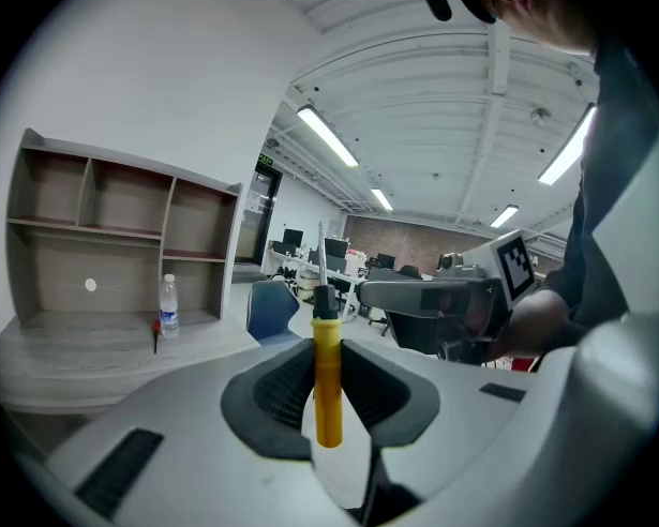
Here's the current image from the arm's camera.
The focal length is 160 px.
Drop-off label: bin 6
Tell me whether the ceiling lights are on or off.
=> Switched on
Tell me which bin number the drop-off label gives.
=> The label gives bin 6.
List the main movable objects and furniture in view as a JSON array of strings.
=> ["screwdriver", "bottle", "desk with shelves", "chairs", "monitors"]
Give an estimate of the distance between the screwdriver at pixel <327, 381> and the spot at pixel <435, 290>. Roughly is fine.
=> Roughly 0.1 m.
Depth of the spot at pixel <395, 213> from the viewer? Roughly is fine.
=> Roughly 4.9 m.
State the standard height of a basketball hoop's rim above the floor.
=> A standard basketball rim is 10 feet, or about 3.05 metres, above the floor.
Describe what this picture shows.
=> A gripper holds a yellow and black screwdriver upright in an office, with a shelved desk holding a bottle on the left and a person on the right.
